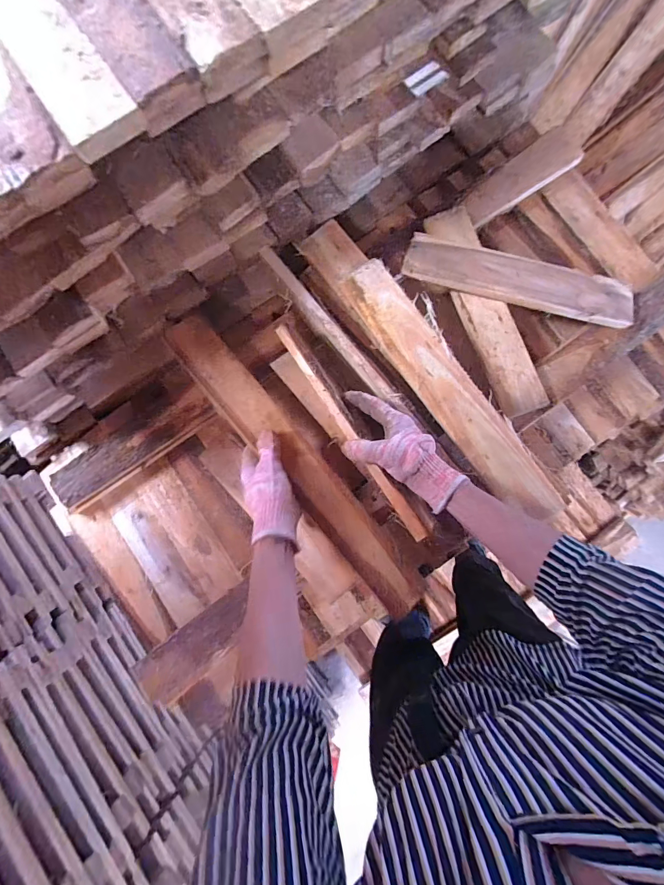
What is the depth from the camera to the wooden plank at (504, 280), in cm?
56.0
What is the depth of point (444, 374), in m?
0.487
